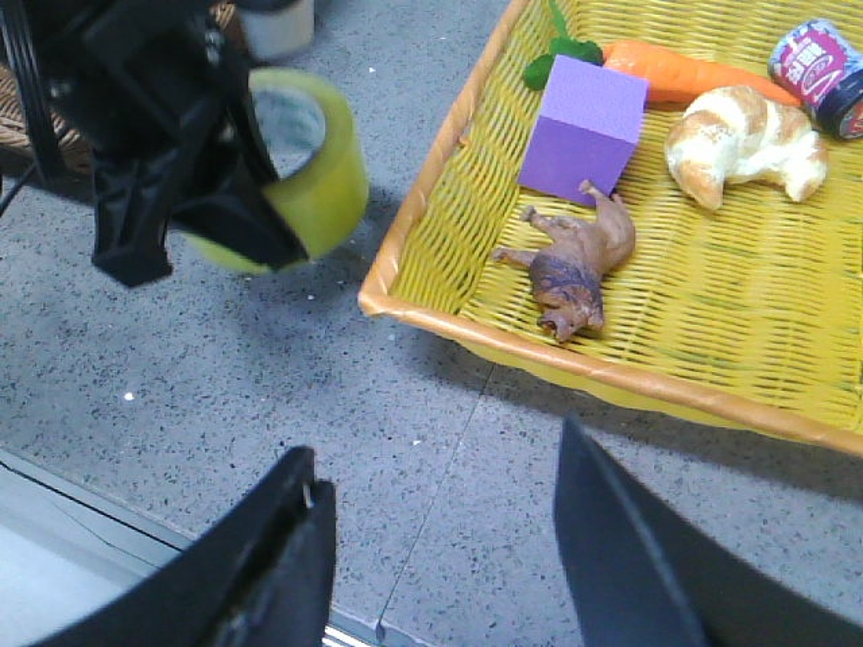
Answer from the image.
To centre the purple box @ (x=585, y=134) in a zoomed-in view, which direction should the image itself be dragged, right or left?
Left.
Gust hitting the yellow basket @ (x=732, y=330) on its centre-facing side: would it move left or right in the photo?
Right.
